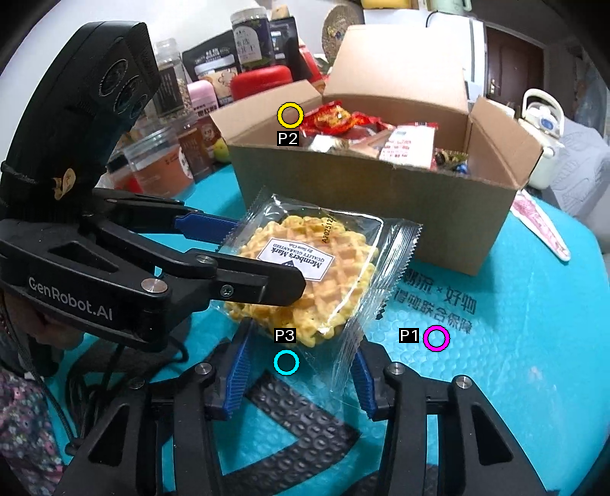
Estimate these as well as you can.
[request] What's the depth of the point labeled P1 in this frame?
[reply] 13.0cm.
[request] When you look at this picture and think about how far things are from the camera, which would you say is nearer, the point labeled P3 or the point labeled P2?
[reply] The point labeled P3.
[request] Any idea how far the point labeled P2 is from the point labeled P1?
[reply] 28.4cm.
